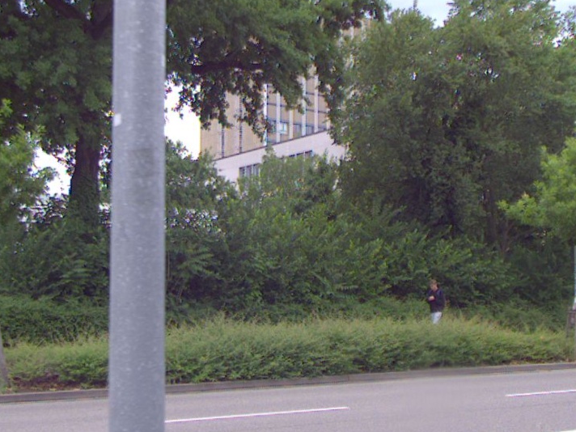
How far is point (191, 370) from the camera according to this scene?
13.3 m

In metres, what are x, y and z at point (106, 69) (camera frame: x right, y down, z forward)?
(-0.64, -0.49, 2.78)

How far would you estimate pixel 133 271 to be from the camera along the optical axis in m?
2.69

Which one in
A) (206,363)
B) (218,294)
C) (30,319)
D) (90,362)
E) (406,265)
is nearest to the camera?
(90,362)

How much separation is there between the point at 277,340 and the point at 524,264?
1720 centimetres

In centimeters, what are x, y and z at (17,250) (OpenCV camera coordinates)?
(-652, 79, 1873)

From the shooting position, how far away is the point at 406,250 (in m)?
25.5

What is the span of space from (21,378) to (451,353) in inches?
339

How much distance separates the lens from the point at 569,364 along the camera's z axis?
55.6 feet

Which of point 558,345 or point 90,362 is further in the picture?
point 558,345

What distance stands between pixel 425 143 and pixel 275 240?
280 inches

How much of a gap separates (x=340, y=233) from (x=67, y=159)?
1004cm

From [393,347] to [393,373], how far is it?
0.71 meters

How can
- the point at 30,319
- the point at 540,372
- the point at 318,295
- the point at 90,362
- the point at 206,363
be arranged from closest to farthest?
the point at 90,362 → the point at 206,363 → the point at 540,372 → the point at 30,319 → the point at 318,295

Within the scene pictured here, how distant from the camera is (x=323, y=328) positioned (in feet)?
49.6

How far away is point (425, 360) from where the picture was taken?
53.4 ft

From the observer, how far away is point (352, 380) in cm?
1378

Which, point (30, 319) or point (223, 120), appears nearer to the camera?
point (30, 319)

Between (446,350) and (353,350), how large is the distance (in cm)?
235

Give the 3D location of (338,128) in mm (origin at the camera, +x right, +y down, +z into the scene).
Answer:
(1701, -2844, 27769)

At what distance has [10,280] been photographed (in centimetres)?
2009

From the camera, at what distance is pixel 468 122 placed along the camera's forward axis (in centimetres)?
2840

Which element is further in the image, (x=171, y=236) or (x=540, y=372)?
(x=171, y=236)
